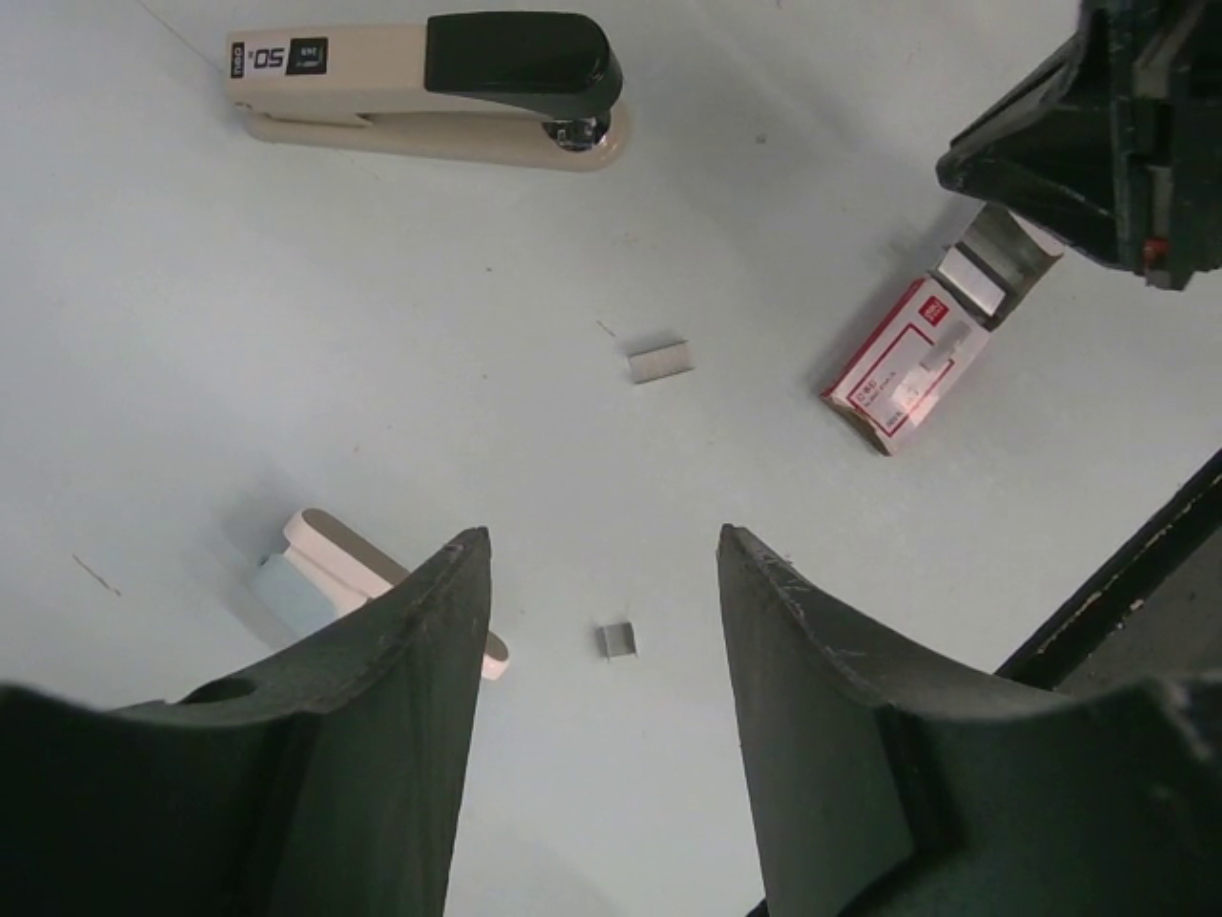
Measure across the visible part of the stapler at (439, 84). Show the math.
Real span ≈ 14.4 cm
Edge pixels: (230, 72), (618, 95)
Apparent span = √((618 − 230)² + (95 − 72)²) = 389 px
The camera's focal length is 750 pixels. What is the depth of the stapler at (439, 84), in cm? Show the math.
Depth = focal length × real span ÷ apparent span = 750 × 14.4 ÷ 389 = 27.8 cm
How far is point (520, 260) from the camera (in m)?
0.31
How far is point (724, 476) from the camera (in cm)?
32.3
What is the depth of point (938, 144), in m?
0.32
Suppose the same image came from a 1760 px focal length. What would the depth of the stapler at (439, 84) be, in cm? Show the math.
Depth = focal length × real span ÷ apparent span = 1760 × 14.4 ÷ 389 = 65.2 cm
